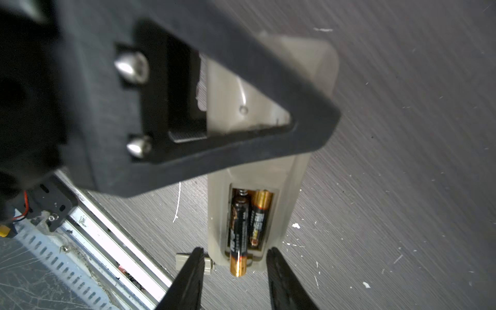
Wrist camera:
[request] Give me the side offset to the slim white plastic remote control at pixel (291, 204), measured from the fingertips. Give it in cm. Reply in plain English.
[reply] That's 3.0 centimeters right.
[request] How deep is the slim white plastic remote control at pixel (291, 204) relative to the fingertips, in the gripper's pointing direction in cm? Reply in plain English.
[reply] Still 0.9 centimeters.
[request] How much higher or lower than the tool line is the slim white plastic remote control at pixel (291, 204), as seen by the wrist camera in cm? Reply in plain English.
[reply] Offset is 2.6 centimeters up.
